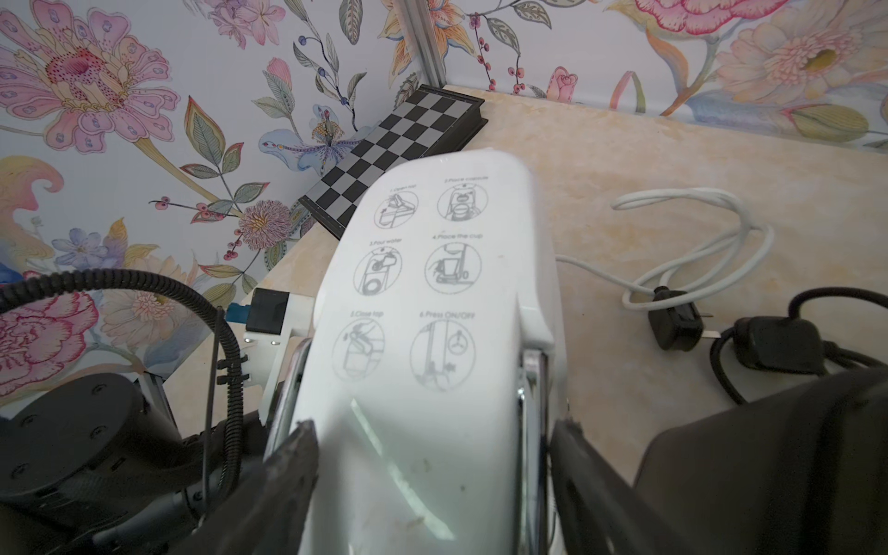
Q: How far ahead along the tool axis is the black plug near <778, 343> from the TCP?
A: Roughly 0.125 m ahead of the tips.
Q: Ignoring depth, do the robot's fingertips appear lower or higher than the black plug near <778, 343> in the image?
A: In the image, the robot's fingertips appear lower than the black plug near <778, 343>.
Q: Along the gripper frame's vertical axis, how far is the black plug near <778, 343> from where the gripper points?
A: For the arm to point straight at the black plug near <778, 343>, its up/down shift in gripper coordinates is 0.066 m down.
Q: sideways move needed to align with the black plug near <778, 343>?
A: For the black plug near <778, 343>: 0.260 m to the right.
